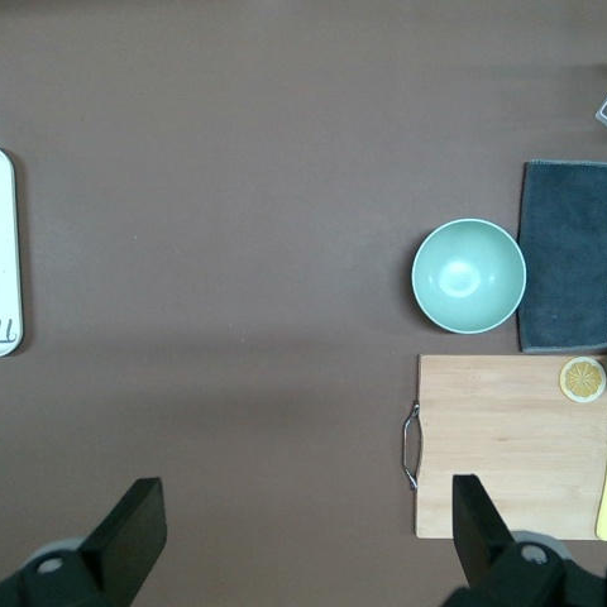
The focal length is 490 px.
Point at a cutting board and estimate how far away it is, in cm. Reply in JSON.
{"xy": [497, 417], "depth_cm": 61.4}
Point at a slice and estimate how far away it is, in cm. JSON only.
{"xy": [582, 380], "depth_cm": 61.0}
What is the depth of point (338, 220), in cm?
61.2
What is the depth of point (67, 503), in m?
0.631
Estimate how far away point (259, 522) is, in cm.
63.2
